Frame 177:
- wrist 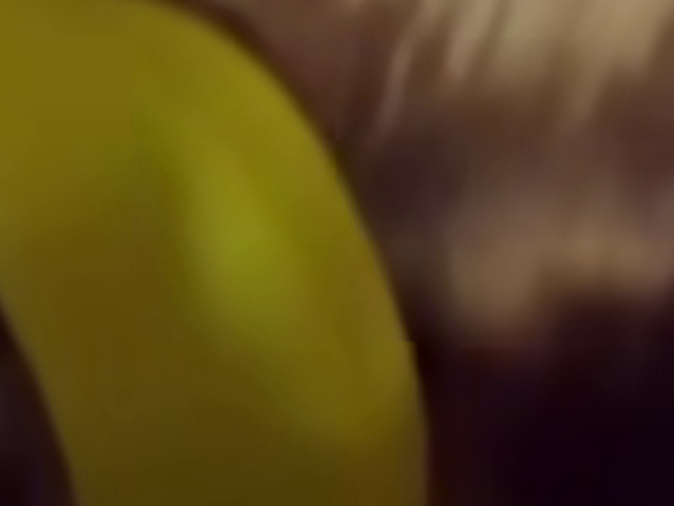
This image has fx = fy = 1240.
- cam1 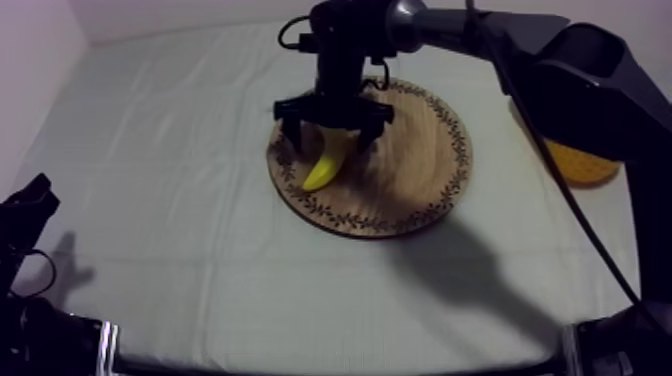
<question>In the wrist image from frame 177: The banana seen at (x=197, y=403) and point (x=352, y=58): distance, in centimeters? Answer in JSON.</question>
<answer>{"estimate_cm": 4.0}</answer>
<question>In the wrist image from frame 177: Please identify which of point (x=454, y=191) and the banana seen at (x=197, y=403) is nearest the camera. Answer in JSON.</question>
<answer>{"estimate": "banana seen at (x=197, y=403)"}</answer>
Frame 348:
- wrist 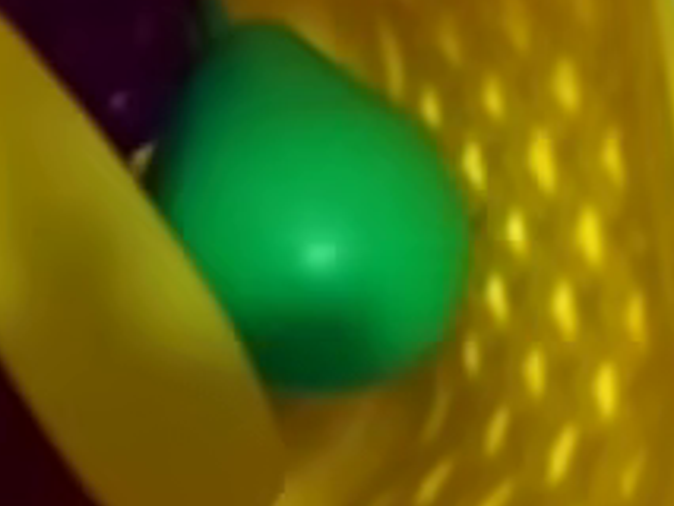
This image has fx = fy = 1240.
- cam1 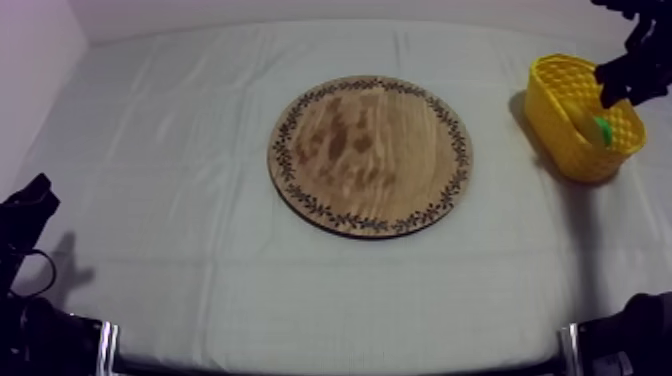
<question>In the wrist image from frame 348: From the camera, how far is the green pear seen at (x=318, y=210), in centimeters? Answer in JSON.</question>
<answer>{"estimate_cm": 23.4}</answer>
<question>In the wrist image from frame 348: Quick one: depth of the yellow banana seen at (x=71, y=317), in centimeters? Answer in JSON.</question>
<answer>{"estimate_cm": 19.0}</answer>
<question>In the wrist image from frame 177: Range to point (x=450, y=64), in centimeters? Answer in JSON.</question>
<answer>{"estimate_cm": 12.1}</answer>
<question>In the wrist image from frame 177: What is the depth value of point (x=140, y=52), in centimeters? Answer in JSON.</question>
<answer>{"estimate_cm": 10.1}</answer>
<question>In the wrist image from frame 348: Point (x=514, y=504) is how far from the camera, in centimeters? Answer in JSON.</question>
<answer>{"estimate_cm": 25.0}</answer>
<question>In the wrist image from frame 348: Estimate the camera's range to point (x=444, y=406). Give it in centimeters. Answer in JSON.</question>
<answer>{"estimate_cm": 28.2}</answer>
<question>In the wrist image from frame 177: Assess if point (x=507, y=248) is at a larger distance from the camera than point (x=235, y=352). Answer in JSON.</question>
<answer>{"estimate": true}</answer>
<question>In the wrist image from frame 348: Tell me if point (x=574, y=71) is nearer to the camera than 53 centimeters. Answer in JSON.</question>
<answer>{"estimate": true}</answer>
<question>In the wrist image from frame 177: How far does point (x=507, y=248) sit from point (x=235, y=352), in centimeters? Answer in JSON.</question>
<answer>{"estimate_cm": 4.0}</answer>
